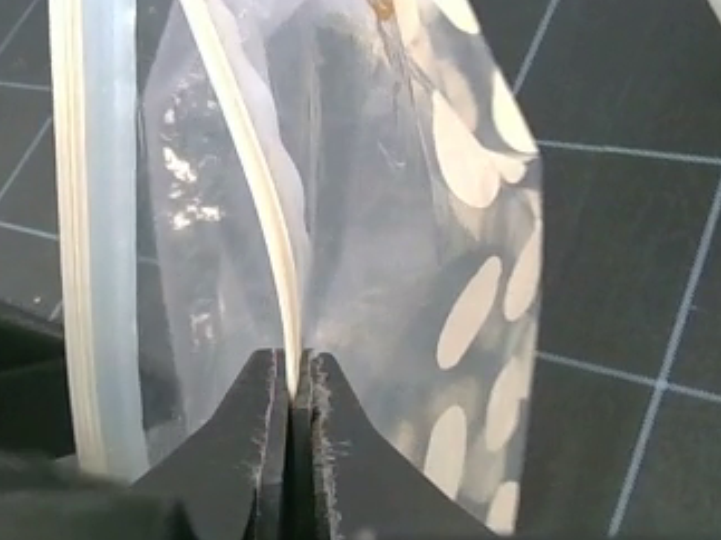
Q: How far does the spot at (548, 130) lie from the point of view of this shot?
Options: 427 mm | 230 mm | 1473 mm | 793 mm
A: 427 mm
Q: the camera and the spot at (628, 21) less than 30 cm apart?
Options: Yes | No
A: No
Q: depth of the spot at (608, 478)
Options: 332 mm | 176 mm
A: 332 mm
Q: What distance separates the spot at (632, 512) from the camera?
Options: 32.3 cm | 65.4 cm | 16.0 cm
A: 32.3 cm
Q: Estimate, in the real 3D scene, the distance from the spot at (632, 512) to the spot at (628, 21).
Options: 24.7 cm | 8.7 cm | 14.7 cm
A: 24.7 cm
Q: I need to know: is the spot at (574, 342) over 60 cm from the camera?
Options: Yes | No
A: No
